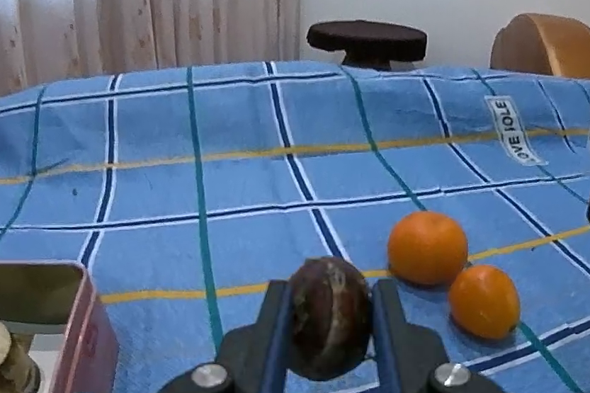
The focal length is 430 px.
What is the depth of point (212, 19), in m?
1.649
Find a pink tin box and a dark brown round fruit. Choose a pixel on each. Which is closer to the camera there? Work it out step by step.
Pink tin box: at (88, 323), depth ≈ 15.5 cm
Dark brown round fruit: at (328, 314), depth ≈ 11.7 cm
Depths: 11.7 < 15.5
Closer: dark brown round fruit
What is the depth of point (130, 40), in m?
1.230
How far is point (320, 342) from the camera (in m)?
0.116
